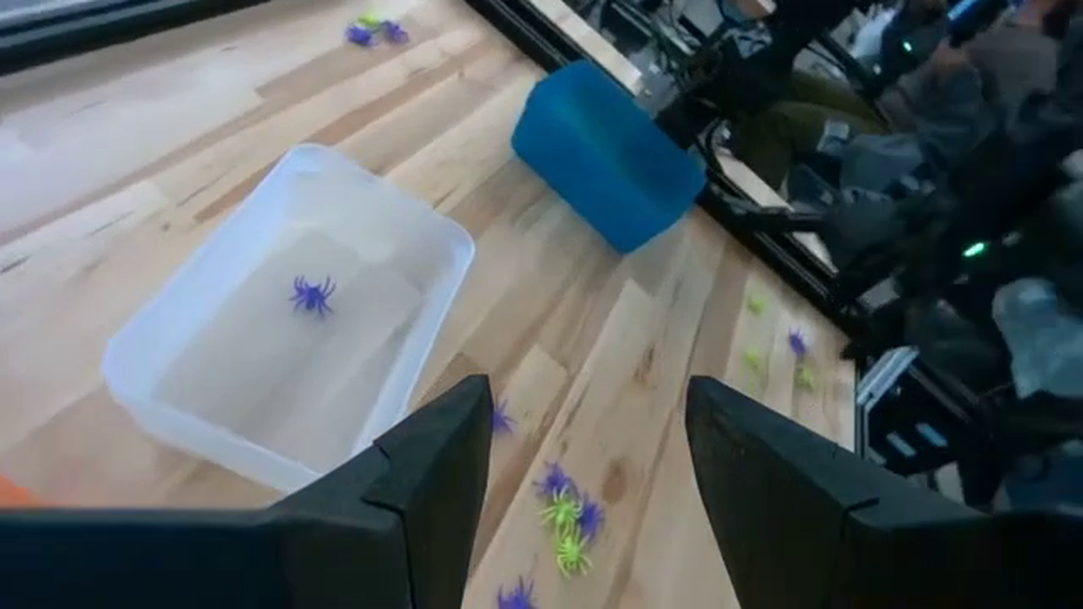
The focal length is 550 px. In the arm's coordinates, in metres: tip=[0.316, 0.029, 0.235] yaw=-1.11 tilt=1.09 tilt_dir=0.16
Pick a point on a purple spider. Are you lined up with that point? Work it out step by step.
Purple spider: at (310, 295)
Spot straight below the gripper: (329, 602)
Error right in the picture: about -0.055 m
Error up in the picture: about 0.173 m
Picture right, in the arm's axes = (cos(yaw), sin(yaw)) = (cos(-1.11), sin(-1.11)) = (0.445, -0.896)
Picture up, in the arm's axes = (-sin(yaw), cos(yaw)) = (0.896, 0.445)
Move = error right * picture right + error up * picture up = -0.055 * (0.445, -0.896) + 0.173 * (0.896, 0.445) = (0.131, 0.126) m
Goal = tip + move = (0.316, 0.029) + (0.131, 0.126) = (0.447, 0.155) m
Distance to move = sqrt(0.131^2 + 0.126^2) = 0.182 m
Lined up (within 0.02 m)? 0.182 >= 0.02, so no
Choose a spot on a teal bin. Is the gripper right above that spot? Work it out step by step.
Teal bin: at (603, 170)
Spot straight below the gripper: (329, 602)
Error right in the picture: about 0.148 m
Error up in the picture: about 0.359 m
Picture right, in the arm's axes = (cos(yaw), sin(yaw)) = (cos(-1.11), sin(-1.11)) = (0.445, -0.896)
Picture up, in the arm's axes = (-sin(yaw), cos(yaw)) = (0.896, 0.445)
Move = error right * picture right + error up * picture up = 0.148 * (0.445, -0.896) + 0.359 * (0.896, 0.445) = (0.388, 0.027) m
Goal = tip + move = (0.316, 0.029) + (0.388, 0.027) = (0.704, 0.056) m
Distance to move = sqrt(0.388^2 + 0.027^2) = 0.389 m
Lined up (within 0.02 m)? 0.389 >= 0.02, so no
